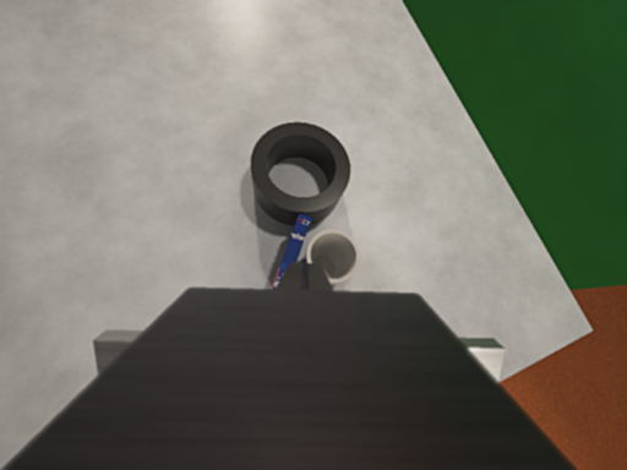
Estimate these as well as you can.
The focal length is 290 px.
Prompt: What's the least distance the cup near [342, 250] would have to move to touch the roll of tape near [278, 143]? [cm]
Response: 2.7 cm.

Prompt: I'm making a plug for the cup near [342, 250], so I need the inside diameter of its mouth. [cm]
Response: 4.5 cm.

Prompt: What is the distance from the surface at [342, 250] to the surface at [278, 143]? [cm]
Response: 13.8 cm.

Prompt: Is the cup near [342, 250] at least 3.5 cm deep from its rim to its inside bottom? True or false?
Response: True.

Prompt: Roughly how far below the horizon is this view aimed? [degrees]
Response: 72°.

